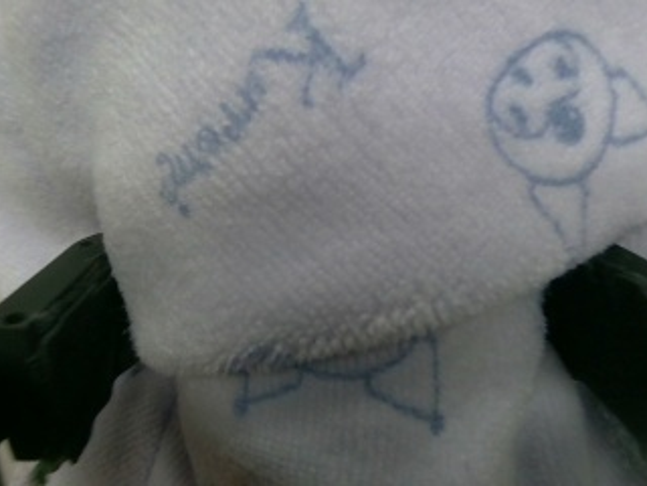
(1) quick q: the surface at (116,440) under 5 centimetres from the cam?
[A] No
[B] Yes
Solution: A
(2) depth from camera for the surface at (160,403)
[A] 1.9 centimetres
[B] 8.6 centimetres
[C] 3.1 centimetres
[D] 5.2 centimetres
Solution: B
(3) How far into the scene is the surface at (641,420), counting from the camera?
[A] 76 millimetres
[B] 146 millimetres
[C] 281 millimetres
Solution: A
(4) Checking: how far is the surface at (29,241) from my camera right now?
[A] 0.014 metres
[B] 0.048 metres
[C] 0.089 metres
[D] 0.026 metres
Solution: C
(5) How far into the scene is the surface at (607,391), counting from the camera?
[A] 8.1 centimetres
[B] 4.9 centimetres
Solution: A
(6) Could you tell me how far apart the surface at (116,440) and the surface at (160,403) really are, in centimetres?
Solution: 1.1 centimetres.
